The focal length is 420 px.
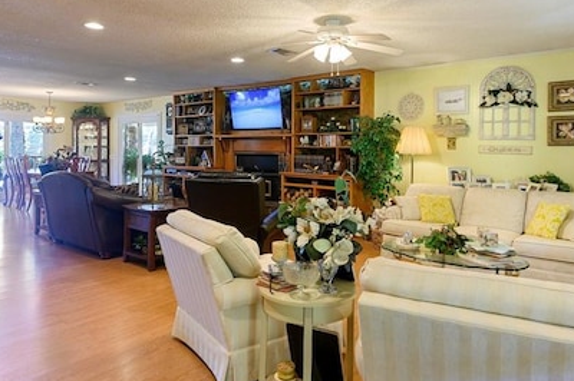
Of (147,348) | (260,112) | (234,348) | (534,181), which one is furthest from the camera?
(260,112)

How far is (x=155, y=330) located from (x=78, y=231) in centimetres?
260

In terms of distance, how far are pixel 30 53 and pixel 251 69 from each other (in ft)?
9.19

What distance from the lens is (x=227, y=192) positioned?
477 centimetres

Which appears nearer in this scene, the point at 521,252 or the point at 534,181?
the point at 521,252

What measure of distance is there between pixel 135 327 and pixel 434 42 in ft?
12.7

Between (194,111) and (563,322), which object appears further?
(194,111)

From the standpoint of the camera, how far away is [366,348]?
162cm

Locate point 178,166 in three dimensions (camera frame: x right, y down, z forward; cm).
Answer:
(-222, -52, 875)

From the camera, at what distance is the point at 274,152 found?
7337 mm

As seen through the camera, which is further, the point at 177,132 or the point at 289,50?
the point at 177,132

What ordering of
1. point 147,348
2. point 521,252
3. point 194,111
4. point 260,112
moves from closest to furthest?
point 147,348, point 521,252, point 260,112, point 194,111

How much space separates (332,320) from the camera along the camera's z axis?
203cm

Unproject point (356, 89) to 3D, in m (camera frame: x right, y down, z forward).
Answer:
(1.05, -1.53, 6.20)

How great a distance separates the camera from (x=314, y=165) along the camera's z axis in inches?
264

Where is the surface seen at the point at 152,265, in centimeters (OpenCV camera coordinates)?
(-139, 76, 455)

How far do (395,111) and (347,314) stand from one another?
454 cm

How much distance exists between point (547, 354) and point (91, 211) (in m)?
4.64

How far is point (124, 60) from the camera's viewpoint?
5.53 meters

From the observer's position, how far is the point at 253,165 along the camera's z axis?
25.3 feet

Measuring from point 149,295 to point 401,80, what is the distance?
4.34m

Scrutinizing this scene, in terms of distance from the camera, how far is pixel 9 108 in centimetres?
985

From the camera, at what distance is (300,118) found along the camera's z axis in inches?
272
